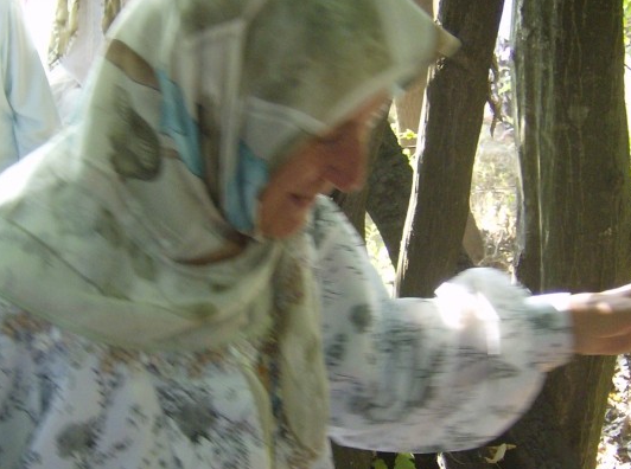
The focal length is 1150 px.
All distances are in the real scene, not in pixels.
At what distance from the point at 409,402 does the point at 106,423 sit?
0.54 metres

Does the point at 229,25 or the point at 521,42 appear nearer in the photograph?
the point at 229,25

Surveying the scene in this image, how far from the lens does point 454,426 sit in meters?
1.81

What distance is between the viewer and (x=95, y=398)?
1399 mm

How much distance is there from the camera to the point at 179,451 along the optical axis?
146cm

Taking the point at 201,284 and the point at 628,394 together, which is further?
the point at 628,394

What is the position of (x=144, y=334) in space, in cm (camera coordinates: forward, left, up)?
(140, 21, -12)

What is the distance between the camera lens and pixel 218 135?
134 centimetres

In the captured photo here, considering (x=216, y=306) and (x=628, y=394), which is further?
(x=628, y=394)

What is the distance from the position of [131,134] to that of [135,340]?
10.0 inches

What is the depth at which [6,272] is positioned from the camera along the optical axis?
1.36 m

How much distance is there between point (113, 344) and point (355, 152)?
0.38m

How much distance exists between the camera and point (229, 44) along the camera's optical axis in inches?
50.7

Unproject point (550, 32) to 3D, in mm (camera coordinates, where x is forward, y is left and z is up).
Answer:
(3108, -633, 545)

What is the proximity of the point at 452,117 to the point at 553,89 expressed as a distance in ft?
1.35

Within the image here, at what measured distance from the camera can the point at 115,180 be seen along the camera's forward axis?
4.49ft

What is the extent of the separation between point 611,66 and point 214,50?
206cm

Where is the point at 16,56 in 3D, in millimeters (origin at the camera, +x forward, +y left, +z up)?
(4331, 1148, 684)

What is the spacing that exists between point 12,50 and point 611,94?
2.32 metres

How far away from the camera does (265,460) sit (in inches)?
60.2

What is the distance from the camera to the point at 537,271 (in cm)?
349

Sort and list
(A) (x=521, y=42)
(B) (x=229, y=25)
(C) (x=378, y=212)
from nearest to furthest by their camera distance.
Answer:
(B) (x=229, y=25)
(A) (x=521, y=42)
(C) (x=378, y=212)

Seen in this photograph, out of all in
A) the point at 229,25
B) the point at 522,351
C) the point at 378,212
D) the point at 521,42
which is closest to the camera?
the point at 229,25
